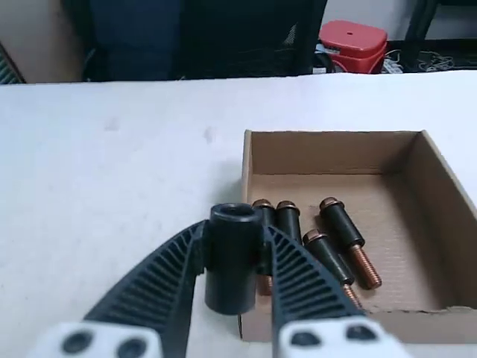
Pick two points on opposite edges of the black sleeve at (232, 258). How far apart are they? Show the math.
True span ≈ 2.1 cm
Endpoints: (206, 257), (261, 261)
Span in pixels = √((261 − 206)² + (261 − 257)²) = 55 px
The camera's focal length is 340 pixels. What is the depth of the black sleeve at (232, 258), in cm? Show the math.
Depth = focal length × true span ÷ span in pixels = 340 × 2.1 ÷ 55 = 13.0 cm
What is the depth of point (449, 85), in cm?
43.3
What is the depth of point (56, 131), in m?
0.388
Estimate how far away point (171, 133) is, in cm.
36.9
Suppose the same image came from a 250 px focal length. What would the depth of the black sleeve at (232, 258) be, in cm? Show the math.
Depth = focal length × true span ÷ span in pixels = 250 × 2.1 ÷ 55 = 9.5 cm
